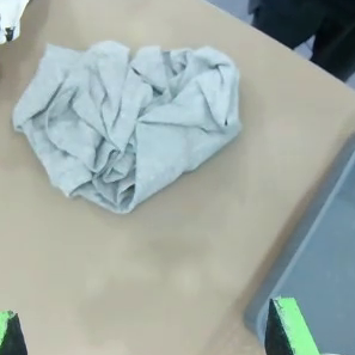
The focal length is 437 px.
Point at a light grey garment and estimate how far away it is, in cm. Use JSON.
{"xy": [133, 122], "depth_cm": 46.3}
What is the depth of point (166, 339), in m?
0.466
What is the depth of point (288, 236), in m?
0.488
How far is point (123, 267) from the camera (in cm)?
48.1
